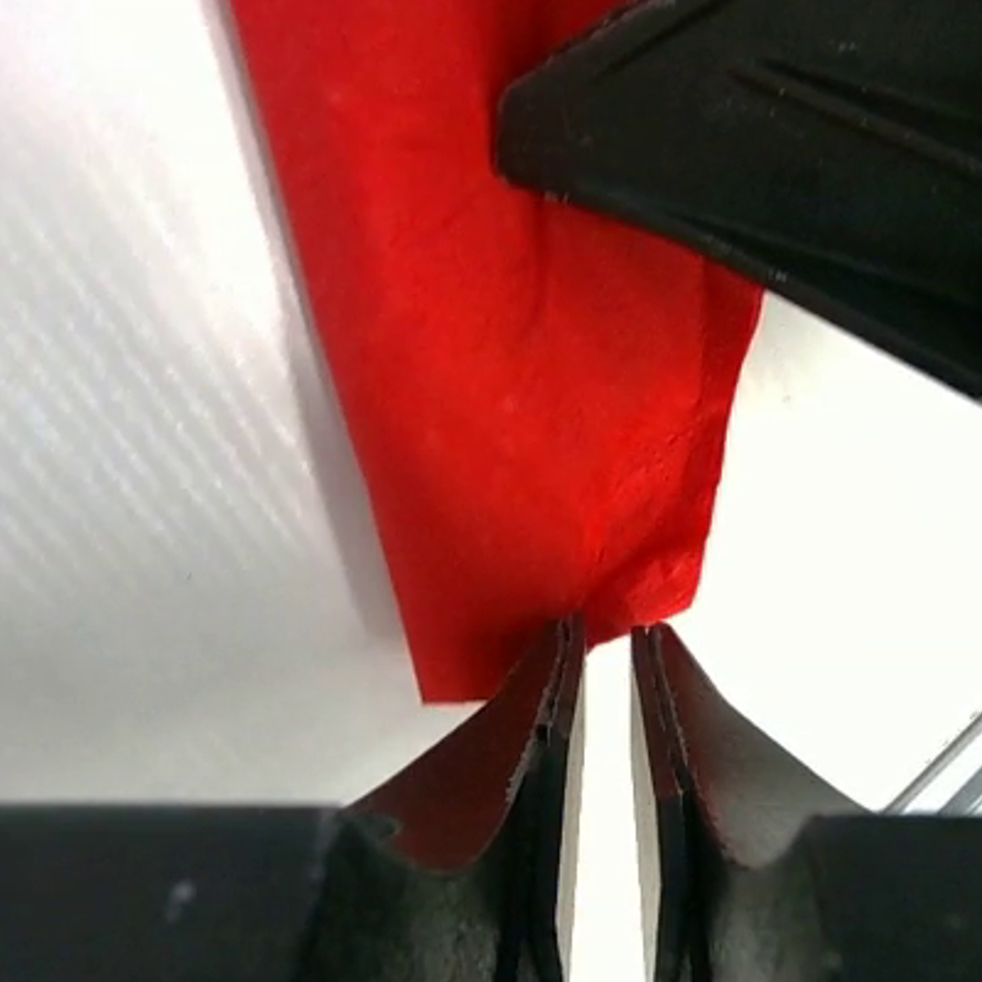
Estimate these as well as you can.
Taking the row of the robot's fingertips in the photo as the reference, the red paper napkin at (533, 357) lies above it.
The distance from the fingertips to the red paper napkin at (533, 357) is 47 millimeters.
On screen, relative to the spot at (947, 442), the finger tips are lower.
